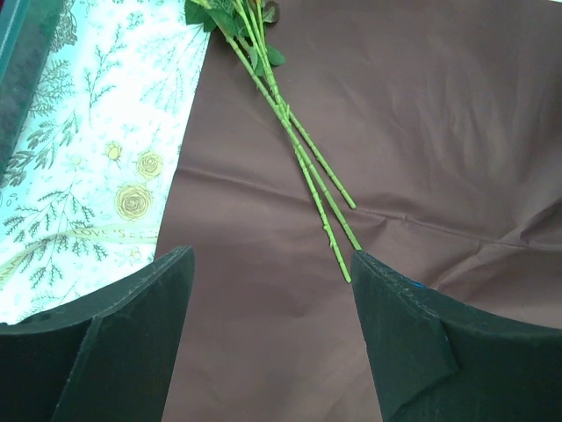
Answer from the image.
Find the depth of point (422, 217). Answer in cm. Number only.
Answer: 35.9
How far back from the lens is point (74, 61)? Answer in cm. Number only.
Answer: 34.4
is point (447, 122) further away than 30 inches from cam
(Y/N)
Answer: N
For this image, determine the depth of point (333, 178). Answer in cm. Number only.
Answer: 35.2
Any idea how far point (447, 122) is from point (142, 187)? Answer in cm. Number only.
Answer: 32.3
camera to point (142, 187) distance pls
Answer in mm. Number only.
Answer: 346
